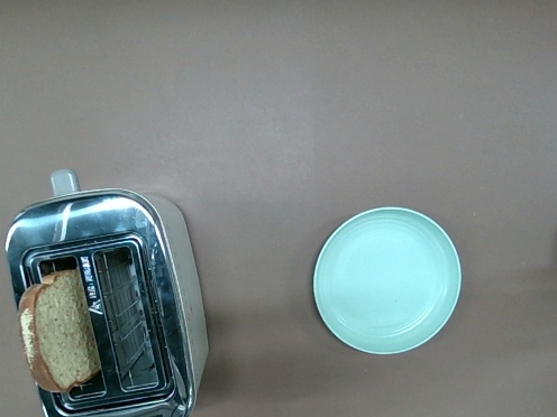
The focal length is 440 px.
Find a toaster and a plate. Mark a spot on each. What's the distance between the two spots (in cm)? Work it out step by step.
Toaster: pixel (127, 242), depth ≈ 40.2 cm
Plate: pixel (389, 276), depth ≈ 59.4 cm
Difference across the image ≈ 30.3 cm
Depth difference = 59.4 - 40.2 = 19.2 cm
Distance = √(difference across the image² + depth difference²) = √(30.3² + 19.2²) = 35.9 cm
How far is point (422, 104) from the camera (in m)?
0.569
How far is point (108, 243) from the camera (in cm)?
40.1
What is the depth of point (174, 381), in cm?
42.2
